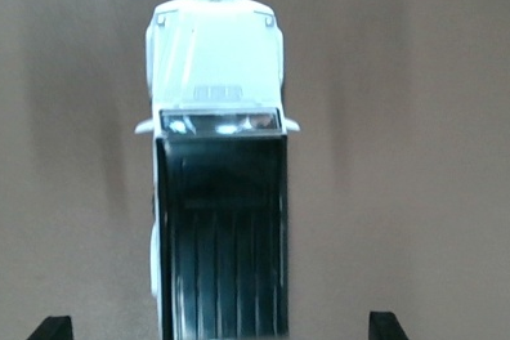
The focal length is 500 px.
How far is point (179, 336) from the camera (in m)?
0.153
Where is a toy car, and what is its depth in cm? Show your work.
Location: (218, 122)
Edges: (155, 174), (286, 180)
Size in pixels = sqrt((286 - 155)^2 + (180 - 174)^2) = 131 px
Physical size: about 4.0 cm
Depth = focal length * physical size / size in pixels = 500 * 4.0 / 131 = 15.3 cm
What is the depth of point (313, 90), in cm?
21.2
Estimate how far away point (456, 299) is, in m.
0.229
